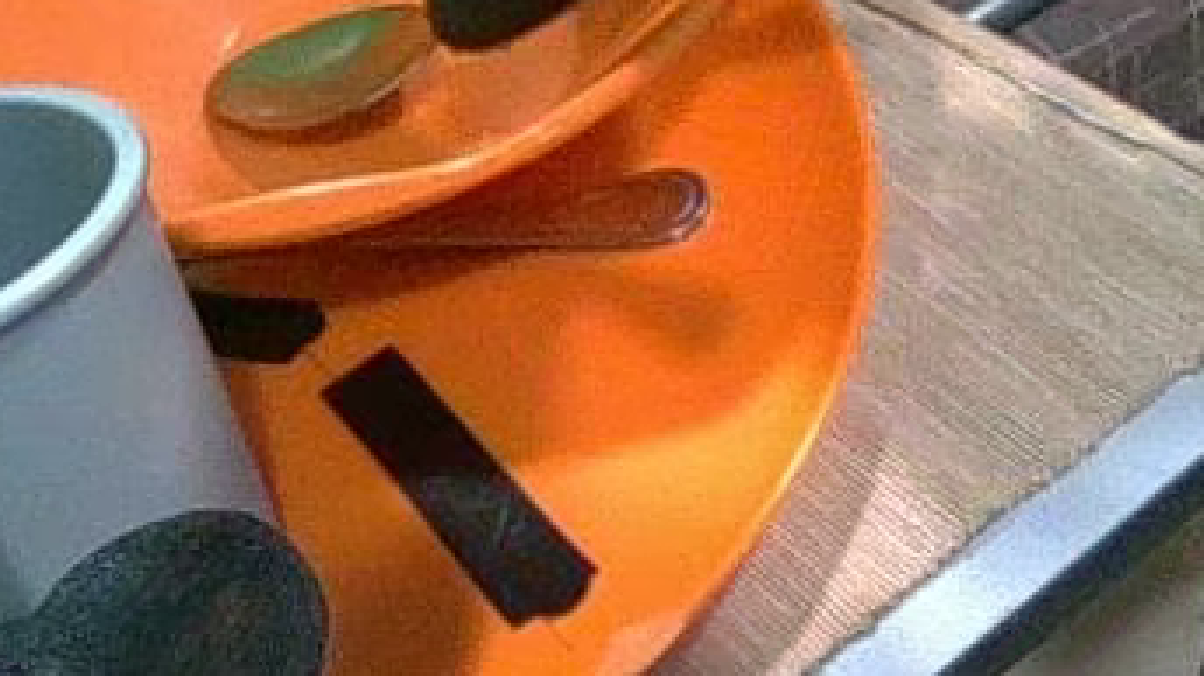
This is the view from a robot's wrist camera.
### If the metal spoon near column 323, row 71 were knocked directly away from the black strip near column 533, row 572, would it slide toward the right or left edge of the picture?
left

### If the image were flipped left-to-right, on which side of the metal spoon near column 323, row 71 would the black strip near column 533, row 572 be, right or left?
left

